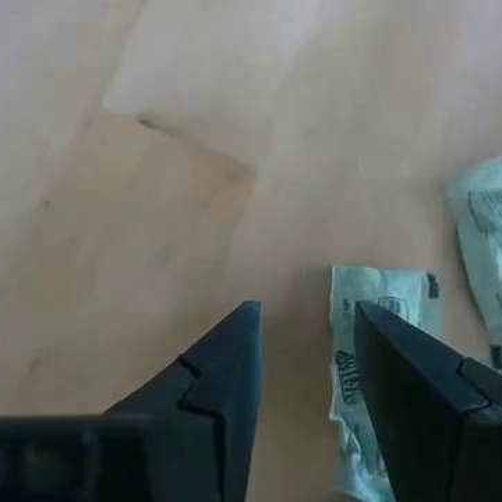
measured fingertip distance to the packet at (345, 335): 0.007 m
